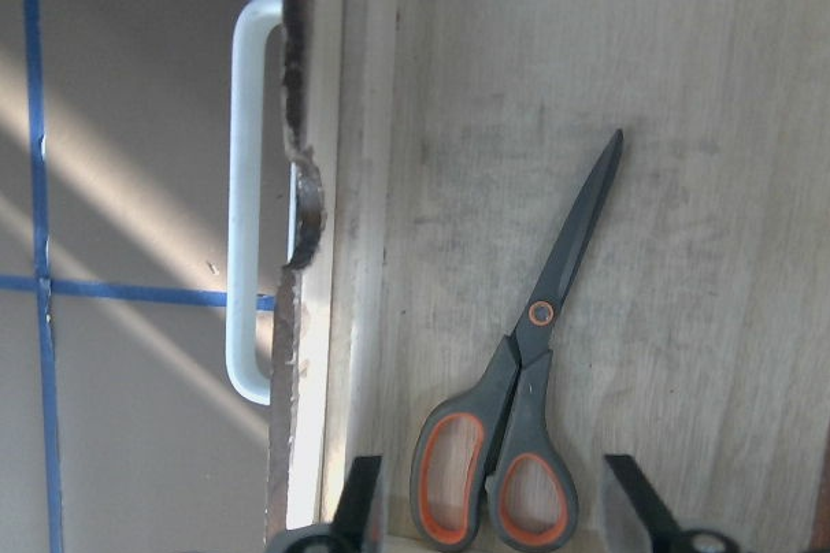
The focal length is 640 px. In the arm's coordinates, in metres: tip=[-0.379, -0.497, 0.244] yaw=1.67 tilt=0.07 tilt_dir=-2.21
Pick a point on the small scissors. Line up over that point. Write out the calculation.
Small scissors: pixel (500, 414)
Spot straight below the gripper: (497, 373)
Offset right in the image ≈ 0.001 m
Offset up in the image ≈ -0.018 m
Image right, in the arm's axes = (cos(yaw), sin(yaw)) = (cos(1.67), sin(1.67)) = (-0.099, 0.995)
Image up, in the arm's axes = (-sin(yaw), cos(yaw)) = (-0.995, -0.099)
Move = offset right · image right + offset up · image up = 0.001 · (-0.099, 0.995) + (-0.018) · (-0.995, -0.099) = (0.018, 0.003) m
Goal = tip + move = (-0.379, -0.497) + (0.018, 0.003) = (-0.361, -0.494) m
Distance to move = √(0.018² + 0.003²) = 0.018 m
Lined up already (within 0.02 m)? 0.018 < 0.02, so yes
